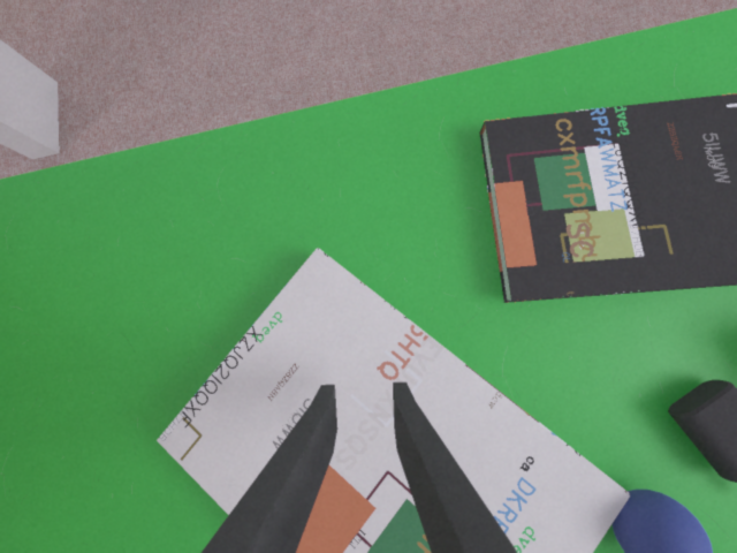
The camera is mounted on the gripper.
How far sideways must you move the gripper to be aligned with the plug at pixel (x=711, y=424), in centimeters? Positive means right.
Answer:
+19.1
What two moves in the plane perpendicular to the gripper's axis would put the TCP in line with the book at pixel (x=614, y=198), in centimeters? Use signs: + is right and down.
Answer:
(+16.0, -10.4)
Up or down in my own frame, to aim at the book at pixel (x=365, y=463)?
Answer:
down
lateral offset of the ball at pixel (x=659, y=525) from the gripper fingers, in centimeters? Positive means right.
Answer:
+14.5
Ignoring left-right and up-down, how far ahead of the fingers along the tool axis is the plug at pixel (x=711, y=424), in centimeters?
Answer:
2.1
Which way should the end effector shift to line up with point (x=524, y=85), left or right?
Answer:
right
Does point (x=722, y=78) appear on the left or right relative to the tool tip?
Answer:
right
